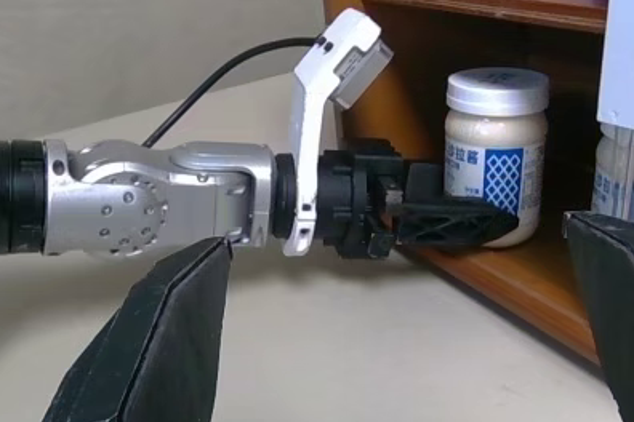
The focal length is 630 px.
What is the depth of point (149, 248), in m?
0.303
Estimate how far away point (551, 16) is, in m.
0.271
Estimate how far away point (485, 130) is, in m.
0.313
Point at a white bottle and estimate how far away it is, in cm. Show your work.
Position in the image: (495, 128)
Endpoints: (445, 154), (541, 159)
Size in the image = sqrt((541 - 445)^2 + (159 - 154)^2) = 96 px
Actual size: about 4.9 cm
Depth = focal length * actual size / size in the image = 630 * 4.9 / 96 = 32.2 cm
